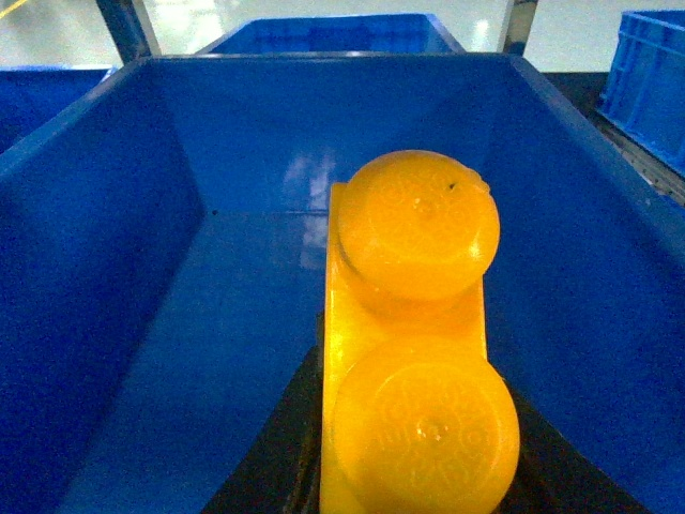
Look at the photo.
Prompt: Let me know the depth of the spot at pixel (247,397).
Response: About 32.5cm

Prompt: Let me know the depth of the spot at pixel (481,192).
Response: About 6.8cm

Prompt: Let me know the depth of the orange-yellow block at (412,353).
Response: About 6.4cm

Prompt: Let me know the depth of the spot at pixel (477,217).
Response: About 6.5cm

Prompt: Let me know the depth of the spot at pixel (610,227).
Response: About 21.5cm

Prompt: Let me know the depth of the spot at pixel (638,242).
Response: About 19.3cm

